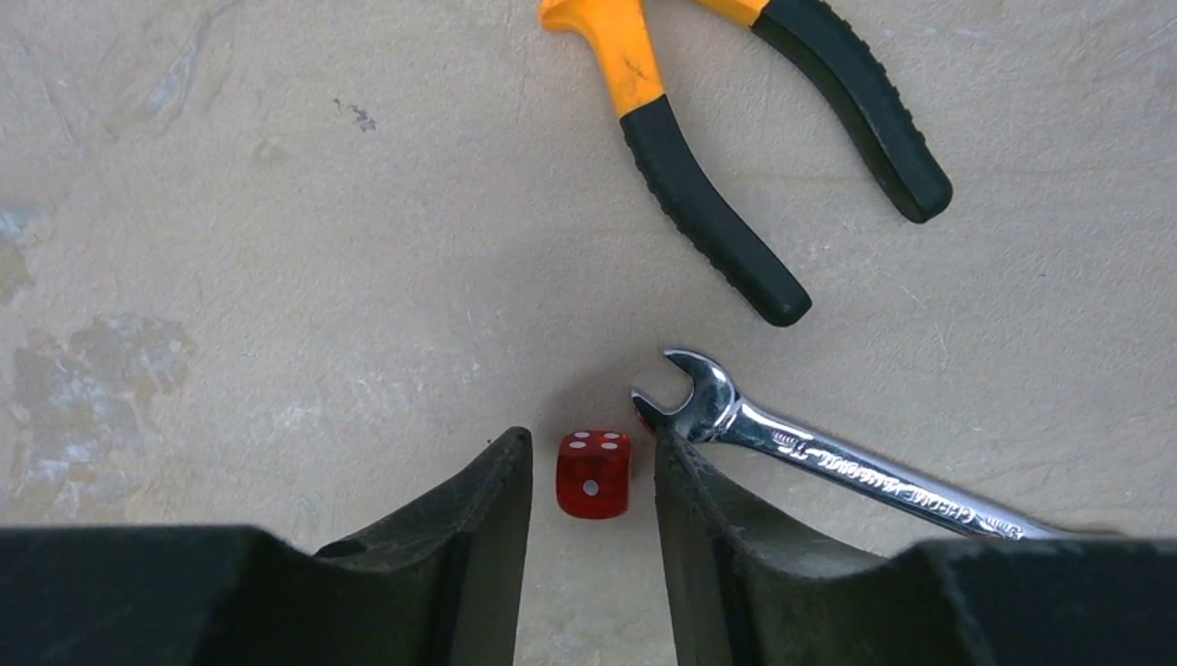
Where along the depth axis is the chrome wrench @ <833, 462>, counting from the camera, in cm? The camera is 15 cm from the chrome wrench @ <833, 462>.
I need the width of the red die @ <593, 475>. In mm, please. I'd estimate 18 mm.
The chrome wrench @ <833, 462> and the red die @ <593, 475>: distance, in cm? I'd say 6 cm.
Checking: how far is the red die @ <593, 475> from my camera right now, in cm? It's about 15 cm away.
